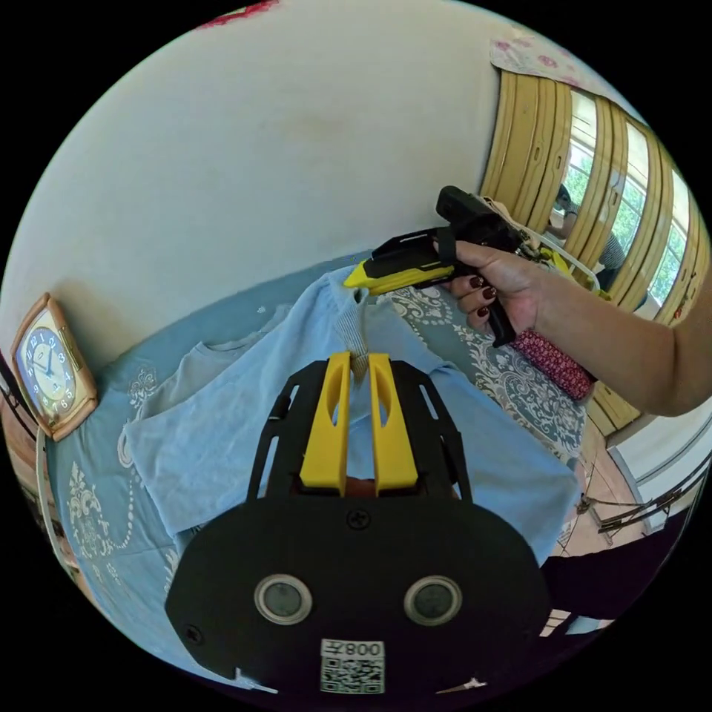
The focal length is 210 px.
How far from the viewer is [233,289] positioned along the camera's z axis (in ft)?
2.020

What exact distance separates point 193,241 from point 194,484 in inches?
24.45

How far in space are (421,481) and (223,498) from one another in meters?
0.368

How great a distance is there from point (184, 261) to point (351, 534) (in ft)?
2.427

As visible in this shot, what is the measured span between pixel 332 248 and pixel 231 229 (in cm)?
40.4

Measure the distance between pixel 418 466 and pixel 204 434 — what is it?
1.312 ft

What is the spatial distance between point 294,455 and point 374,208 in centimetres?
96.7

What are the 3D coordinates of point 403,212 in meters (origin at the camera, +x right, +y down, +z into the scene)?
(0.221, -0.726, 0.844)

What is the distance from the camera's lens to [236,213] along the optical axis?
46.4 centimetres

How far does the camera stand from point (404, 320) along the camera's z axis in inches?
22.00

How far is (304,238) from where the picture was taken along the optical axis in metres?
0.668

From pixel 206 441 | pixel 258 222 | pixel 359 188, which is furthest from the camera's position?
pixel 359 188

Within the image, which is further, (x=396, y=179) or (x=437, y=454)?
(x=396, y=179)

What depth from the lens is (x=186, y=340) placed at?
0.475 meters

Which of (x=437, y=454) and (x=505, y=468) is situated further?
(x=505, y=468)

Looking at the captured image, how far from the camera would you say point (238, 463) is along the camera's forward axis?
29.4 centimetres

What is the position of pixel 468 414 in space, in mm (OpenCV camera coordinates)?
(239, 112, 407)

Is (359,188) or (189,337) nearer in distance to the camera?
(189,337)

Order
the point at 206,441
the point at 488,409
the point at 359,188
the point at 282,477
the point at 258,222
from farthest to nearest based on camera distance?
the point at 359,188 > the point at 258,222 > the point at 488,409 > the point at 206,441 > the point at 282,477

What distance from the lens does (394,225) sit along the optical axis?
34.29 inches

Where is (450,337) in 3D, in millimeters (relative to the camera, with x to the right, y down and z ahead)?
(263, -72, 556)

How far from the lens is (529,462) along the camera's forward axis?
33.8 centimetres

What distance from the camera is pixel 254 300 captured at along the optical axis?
590mm
